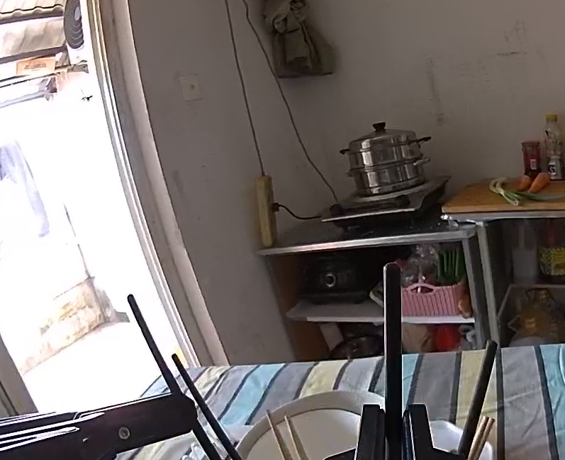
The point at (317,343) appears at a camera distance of 1.65 m.
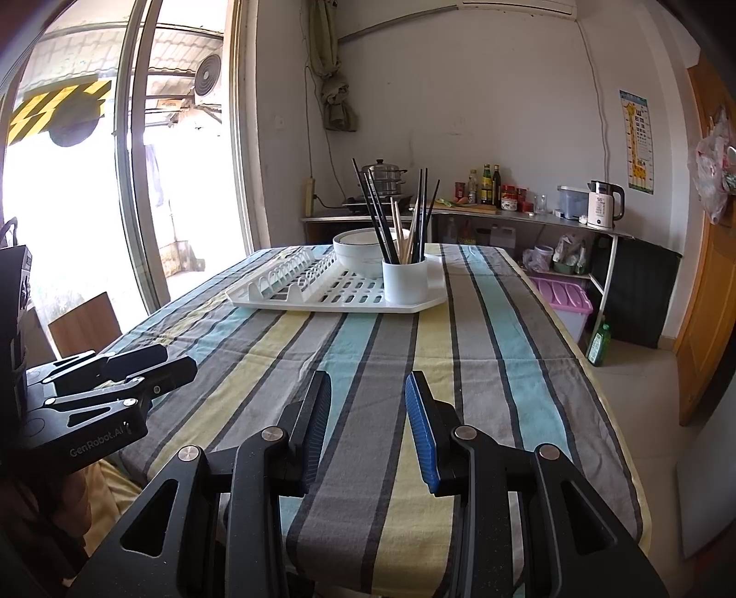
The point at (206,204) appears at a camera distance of 2.53 m.
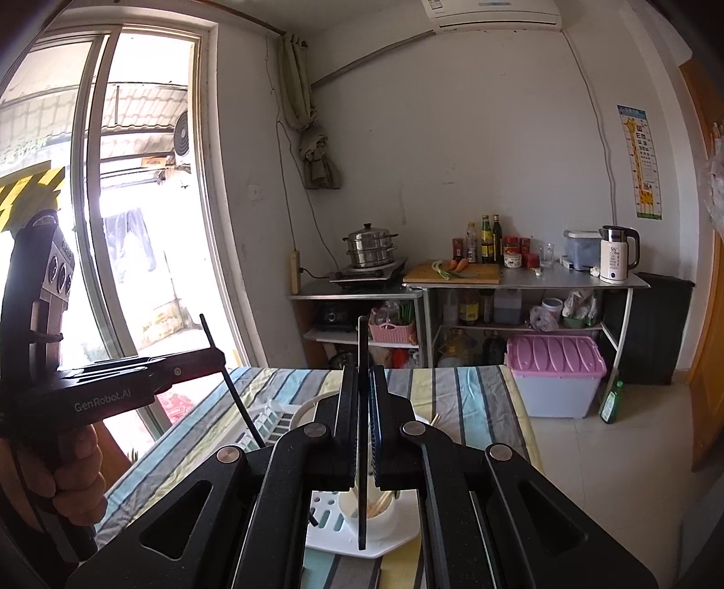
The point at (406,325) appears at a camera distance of 1.32 m.
